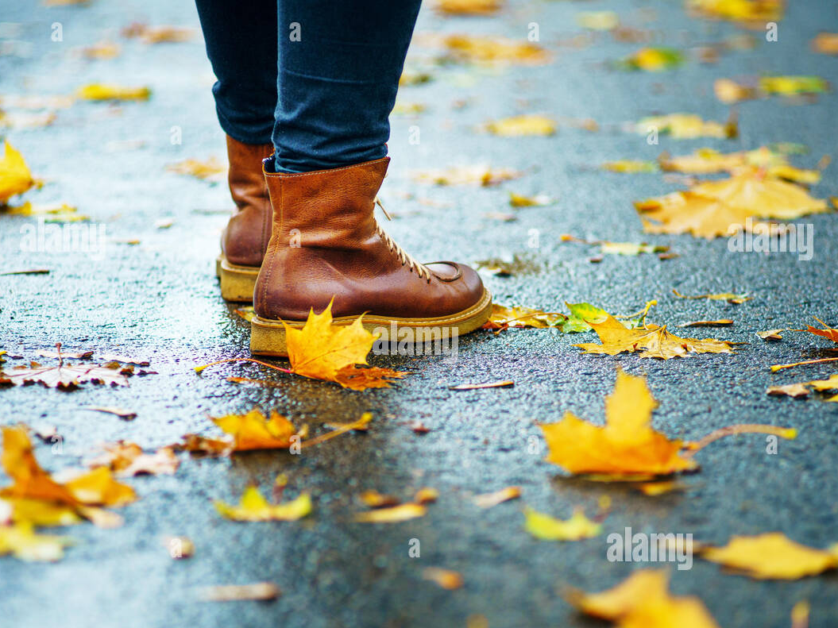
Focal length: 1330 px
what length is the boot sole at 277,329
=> 0.26 meters
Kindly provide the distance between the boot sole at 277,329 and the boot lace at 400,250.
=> 0.17 meters
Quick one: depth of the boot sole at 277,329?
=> 1.40 meters
